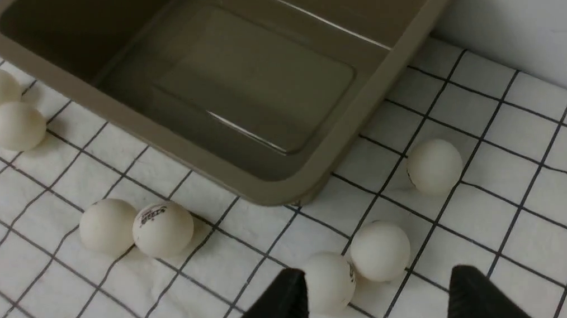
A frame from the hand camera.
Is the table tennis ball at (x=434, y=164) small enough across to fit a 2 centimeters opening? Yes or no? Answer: No.
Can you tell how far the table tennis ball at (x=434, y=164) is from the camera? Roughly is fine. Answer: 36 centimeters.
